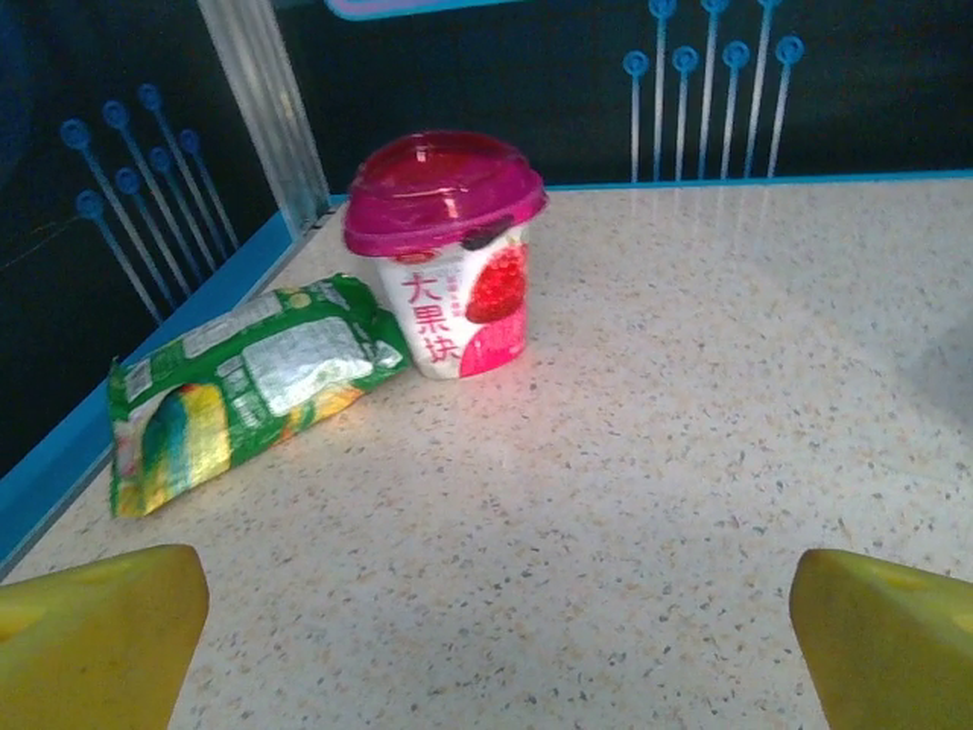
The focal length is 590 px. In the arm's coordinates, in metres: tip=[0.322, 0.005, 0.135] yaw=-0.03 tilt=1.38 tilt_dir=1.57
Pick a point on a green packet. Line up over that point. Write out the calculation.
Green packet: pixel (244, 380)
Spot straight below the gripper: below the picture
Offset right in the picture ≈ -0.145 m
Offset up in the picture ≈ 0.182 m
Picture right, in the arm's axes = (cos(yaw), sin(yaw)) = (cos(-0.03), sin(-0.03)) = (1.000, -0.030)
Picture up, in the arm's axes = (-sin(yaw), cos(yaw)) = (0.030, 1.000)
Move = offset right * picture right + offset up * picture up = -0.145 * (1.000, -0.030) + 0.182 * (0.030, 1.000) = (-0.140, 0.186) m
Target = tip + move = (0.322, 0.005) + (-0.140, 0.186) = (0.182, 0.191) m
Distance to move = sqrt((-0.140)^2 + 0.186^2) = 0.233 m
Lined up before the move (within 0.02 m)? 0.233 >= 0.02, so no
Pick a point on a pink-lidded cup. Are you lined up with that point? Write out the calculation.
Pink-lidded cup: pixel (446, 251)
Spot straight below the gripper: below the picture
Offset right in the picture ≈ -0.028 m
Offset up in the picture ≈ 0.190 m
Picture right, in the arm's axes = (cos(yaw), sin(yaw)) = (cos(-0.03), sin(-0.03)) = (1.000, -0.030)
Picture up, in the arm's axes = (-sin(yaw), cos(yaw)) = (0.030, 1.000)
Move = offset right * picture right + offset up * picture up = -0.028 * (1.000, -0.030) + 0.190 * (0.030, 1.000) = (-0.022, 0.191) m
Target = tip + move = (0.322, 0.005) + (-0.022, 0.191) = (0.300, 0.196) m
Distance to move = sqrt((-0.022)^2 + 0.191^2) = 0.192 m
Lined up (within 0.02 m)? 0.192 >= 0.02, so no
